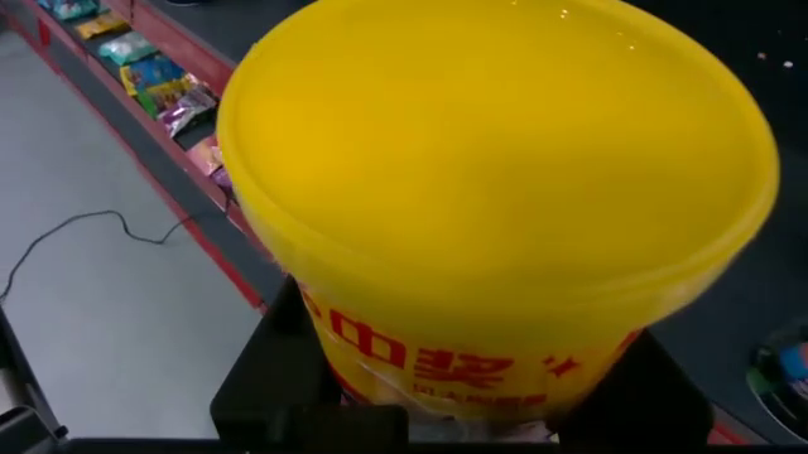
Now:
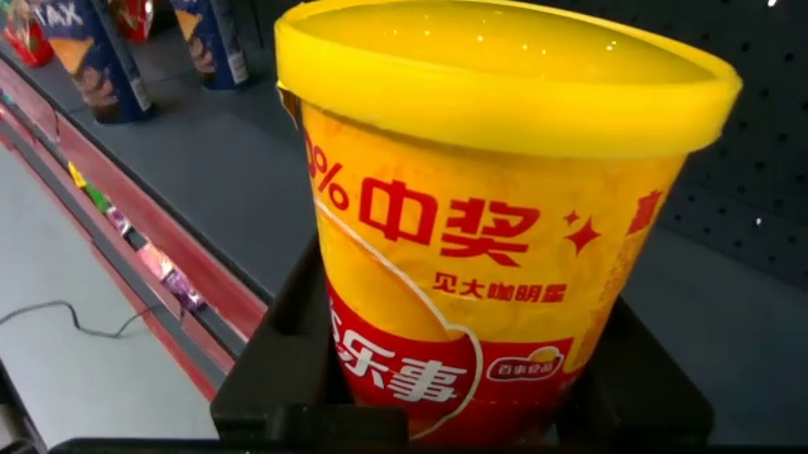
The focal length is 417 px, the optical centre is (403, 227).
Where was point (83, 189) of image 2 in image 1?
[135, 98]
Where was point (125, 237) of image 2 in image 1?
[174, 140]
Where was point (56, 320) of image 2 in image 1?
[106, 227]
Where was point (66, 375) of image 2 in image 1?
[120, 271]
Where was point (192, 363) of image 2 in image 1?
[230, 264]
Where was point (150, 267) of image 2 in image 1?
[198, 166]
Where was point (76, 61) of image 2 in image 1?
out of view
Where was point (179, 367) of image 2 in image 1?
[218, 269]
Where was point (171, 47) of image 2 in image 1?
out of view
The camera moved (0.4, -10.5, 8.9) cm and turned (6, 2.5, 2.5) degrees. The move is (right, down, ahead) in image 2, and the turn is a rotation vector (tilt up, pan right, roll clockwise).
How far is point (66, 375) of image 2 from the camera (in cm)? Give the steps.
Match in image 1: (120, 271)
Lens distortion: small
With the camera's turn undone = (120, 271) rotated by (-6, -2.5, -2.5) degrees = (90, 331)
Shift in y = 331 − 375 = -44 px
Pixels from centre = 331 − 227 = 104 px
Depth = (focal length × move down − pixels from centre × move ahead) ÷ shift = (417 × (-10.5) − 104 × 8.9) ÷ (-44) = (-4378.5 − 925.6) ÷ (-44) = -5304.1 ÷ (-44) = 120.5 cm
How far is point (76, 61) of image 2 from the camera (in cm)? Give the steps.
Match in image 1: out of view, so can't triangulate
Estimated depth ≈ 42.4 cm
